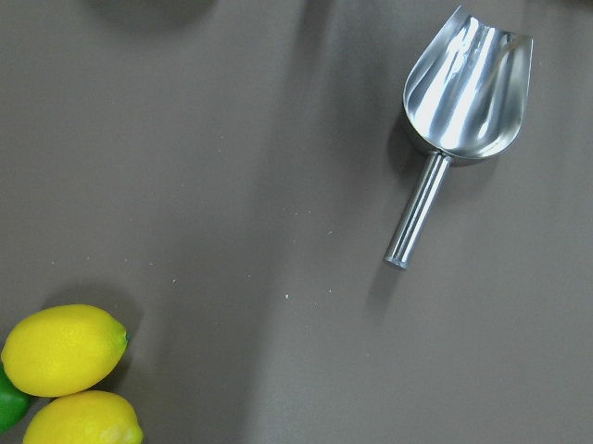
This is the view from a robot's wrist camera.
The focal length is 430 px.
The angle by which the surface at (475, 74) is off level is 5 degrees.
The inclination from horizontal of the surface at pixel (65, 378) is 32 degrees.
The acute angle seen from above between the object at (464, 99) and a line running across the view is 63 degrees.
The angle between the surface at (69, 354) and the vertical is 68 degrees.
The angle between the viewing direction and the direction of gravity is 5 degrees.
